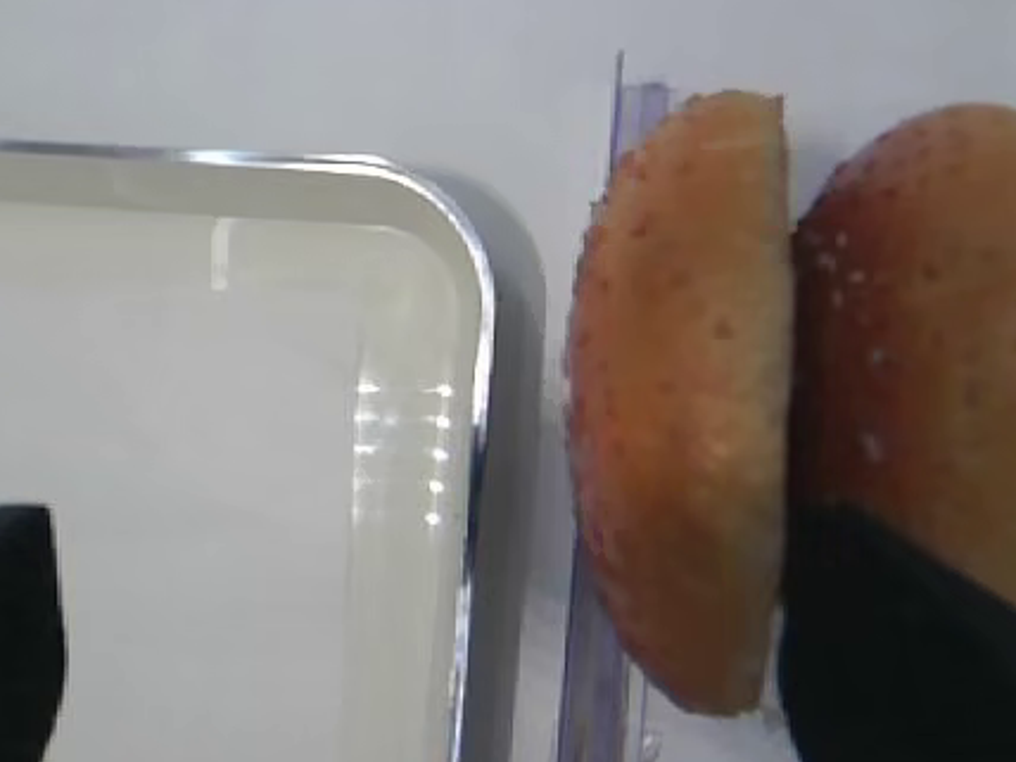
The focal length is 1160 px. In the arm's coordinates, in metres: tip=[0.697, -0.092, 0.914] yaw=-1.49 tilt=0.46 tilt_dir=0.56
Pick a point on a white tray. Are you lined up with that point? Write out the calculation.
White tray: pixel (454, 523)
Where the gripper would land: (547, 474)
Error right in the image: about -0.019 m
Error up in the image: about -0.012 m
Image right, in the arm's axes = (cos(yaw), sin(yaw)) = (cos(-1.49), sin(-1.49)) = (0.081, -0.997)
Image up, in the arm's axes = (-sin(yaw), cos(yaw)) = (0.997, 0.081)
Move = error right * image right + error up * image up = -0.019 * (0.081, -0.997) + (-0.012) * (0.997, 0.081) = (-0.014, 0.018) m
New position = tip + move = (0.697, -0.092) + (-0.014, 0.018) = (0.683, -0.074) m
Length of the move = sqrt((-0.014)^2 + 0.018^2) = 0.023 m
Lined up (within 0.02 m)? 0.023 >= 0.02, so no
